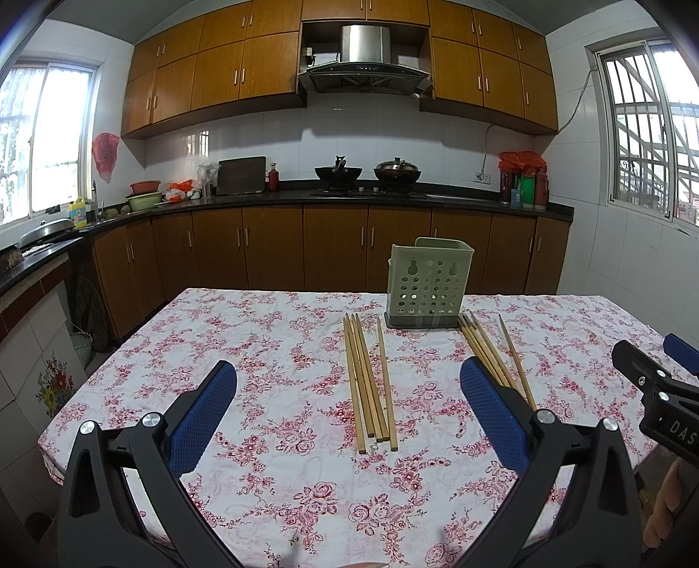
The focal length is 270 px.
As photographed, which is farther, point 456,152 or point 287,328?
point 456,152

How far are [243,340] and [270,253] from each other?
1.30 metres

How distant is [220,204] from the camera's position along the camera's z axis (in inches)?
59.73

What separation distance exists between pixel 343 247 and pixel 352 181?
0.47 meters

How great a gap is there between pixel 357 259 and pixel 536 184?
5.386 feet

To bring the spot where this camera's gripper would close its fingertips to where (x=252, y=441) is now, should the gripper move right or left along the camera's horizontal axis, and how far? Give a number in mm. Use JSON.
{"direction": "left", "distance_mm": 98}

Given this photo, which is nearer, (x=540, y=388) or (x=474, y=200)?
(x=540, y=388)

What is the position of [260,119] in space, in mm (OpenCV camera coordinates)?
(-719, -1339, 1824)

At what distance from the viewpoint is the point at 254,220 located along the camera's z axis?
155.3 centimetres

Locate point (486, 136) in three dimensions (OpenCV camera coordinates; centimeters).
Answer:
(117.3, -125.8, 183.4)

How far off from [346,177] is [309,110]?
2.515ft

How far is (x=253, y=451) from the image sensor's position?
0.715 ft

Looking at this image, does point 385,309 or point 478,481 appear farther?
point 385,309

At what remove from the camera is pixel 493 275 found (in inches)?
65.88

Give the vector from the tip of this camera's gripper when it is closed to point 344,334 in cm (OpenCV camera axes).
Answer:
(-0.7, 4.7, 30.5)

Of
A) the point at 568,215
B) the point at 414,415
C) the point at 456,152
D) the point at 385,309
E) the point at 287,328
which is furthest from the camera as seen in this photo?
the point at 456,152

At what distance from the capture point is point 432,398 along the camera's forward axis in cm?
29.7

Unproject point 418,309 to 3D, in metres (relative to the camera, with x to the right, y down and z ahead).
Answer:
(0.118, 0.042, 0.444)

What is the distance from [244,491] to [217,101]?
2.11 metres

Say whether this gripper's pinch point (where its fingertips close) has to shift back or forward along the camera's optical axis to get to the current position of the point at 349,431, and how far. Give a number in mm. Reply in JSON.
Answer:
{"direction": "forward", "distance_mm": 124}

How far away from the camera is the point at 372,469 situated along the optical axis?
0.21 m

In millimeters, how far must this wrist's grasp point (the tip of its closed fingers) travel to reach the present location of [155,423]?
93

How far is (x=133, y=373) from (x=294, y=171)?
6.497ft

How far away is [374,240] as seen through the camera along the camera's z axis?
1.60m

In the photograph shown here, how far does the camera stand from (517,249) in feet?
5.25

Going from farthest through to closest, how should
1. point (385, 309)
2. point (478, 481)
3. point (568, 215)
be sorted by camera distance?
point (568, 215)
point (385, 309)
point (478, 481)

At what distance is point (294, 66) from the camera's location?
1.35 m
